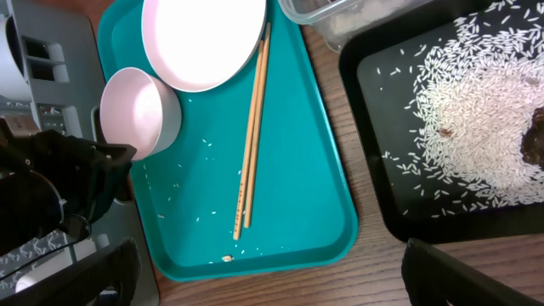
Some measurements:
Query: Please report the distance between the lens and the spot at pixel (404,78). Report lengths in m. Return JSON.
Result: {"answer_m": 0.258}
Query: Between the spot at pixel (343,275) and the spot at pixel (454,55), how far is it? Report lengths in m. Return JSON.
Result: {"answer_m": 0.240}
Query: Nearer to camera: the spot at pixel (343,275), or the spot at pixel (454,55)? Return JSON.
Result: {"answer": "spot at pixel (454,55)"}
